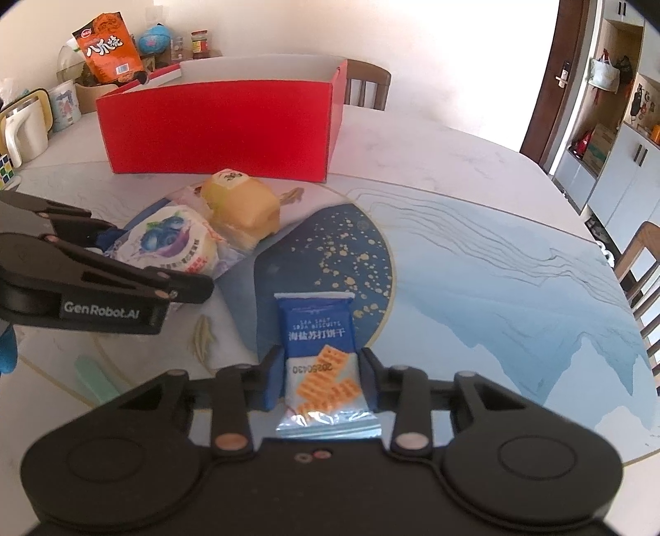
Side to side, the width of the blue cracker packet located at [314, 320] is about 3.7 cm.
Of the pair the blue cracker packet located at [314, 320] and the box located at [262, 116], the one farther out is the box.
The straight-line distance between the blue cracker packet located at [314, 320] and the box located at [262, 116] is 20.4 cm.
